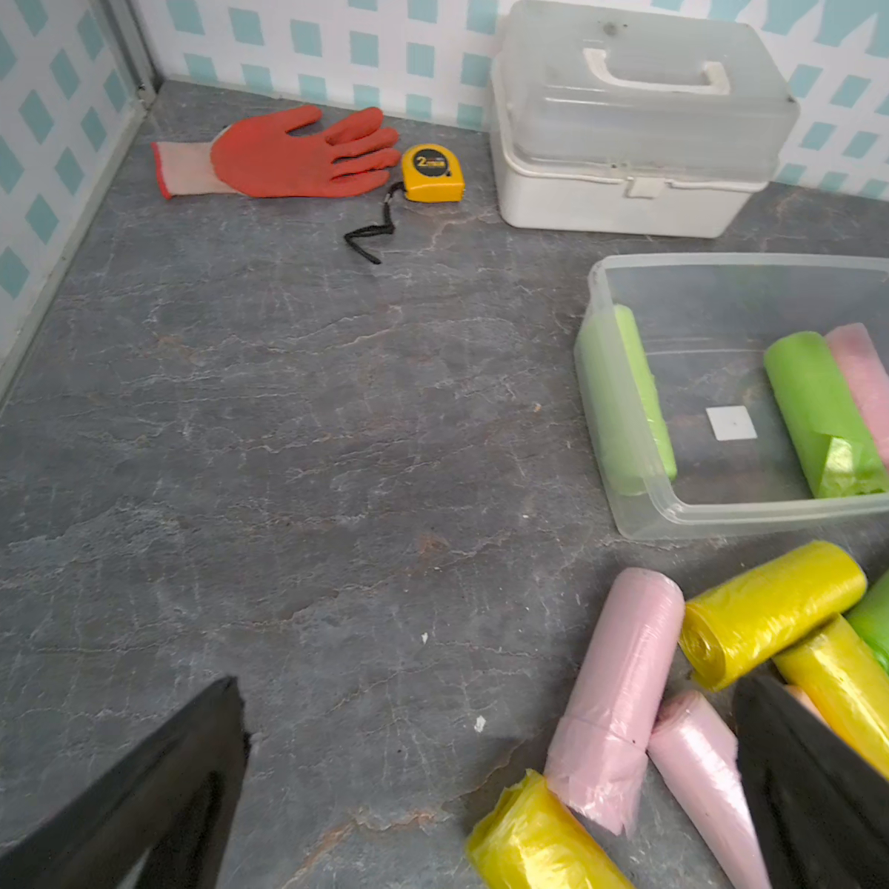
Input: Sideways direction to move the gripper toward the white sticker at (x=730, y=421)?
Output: Right
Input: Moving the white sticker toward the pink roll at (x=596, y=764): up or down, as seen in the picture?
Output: Down
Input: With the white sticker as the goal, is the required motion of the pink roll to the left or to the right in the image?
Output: Right
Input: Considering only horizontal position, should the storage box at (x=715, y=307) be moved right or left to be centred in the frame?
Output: Left
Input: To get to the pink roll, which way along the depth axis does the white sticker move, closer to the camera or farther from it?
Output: Closer
